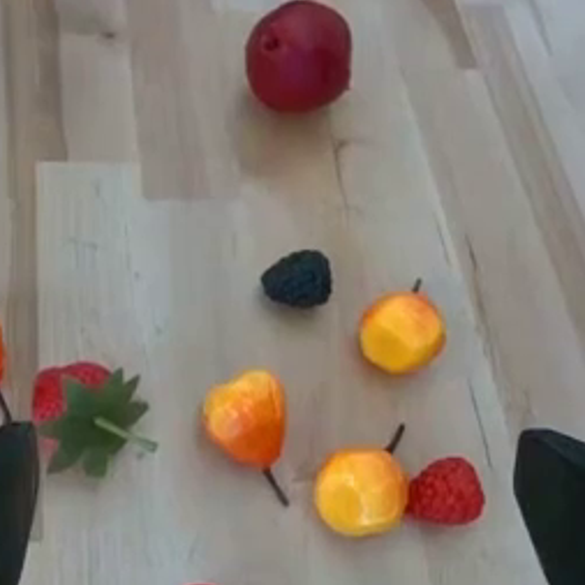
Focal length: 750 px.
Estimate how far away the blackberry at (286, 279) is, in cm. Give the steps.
Real span ≈ 2.7 cm
Edge pixels: (260, 279), (331, 279)
Apparent span = 331 − 260 = 71 px
Distance from the camera = focal length × real span / apparent span = 750 × 2.7 / 71 = 28.5 cm
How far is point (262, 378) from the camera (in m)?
0.253
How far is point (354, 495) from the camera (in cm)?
24.3
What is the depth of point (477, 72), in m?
0.377
